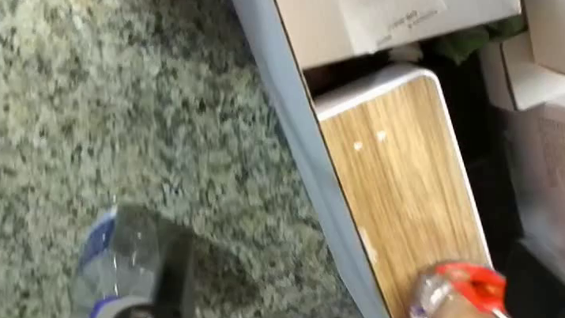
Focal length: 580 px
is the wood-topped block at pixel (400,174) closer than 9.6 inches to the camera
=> no
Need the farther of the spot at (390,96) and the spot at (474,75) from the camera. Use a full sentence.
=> Between the spot at (390,96) and the spot at (474,75), the one lying at greater depth is the spot at (474,75).
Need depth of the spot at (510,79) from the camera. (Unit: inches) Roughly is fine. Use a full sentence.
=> From the look of it, the spot at (510,79) is 16 inches from the camera.
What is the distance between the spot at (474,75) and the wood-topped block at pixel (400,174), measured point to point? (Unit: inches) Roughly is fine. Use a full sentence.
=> The segment joining the spot at (474,75) and the wood-topped block at pixel (400,174) has a length of 4 inches.
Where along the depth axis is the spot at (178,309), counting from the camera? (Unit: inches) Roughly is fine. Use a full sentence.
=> The spot at (178,309) has a depth from the camera of 5 inches.
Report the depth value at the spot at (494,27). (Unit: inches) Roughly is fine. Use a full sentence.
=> Looking through the camera, the spot at (494,27) is about 16 inches away.
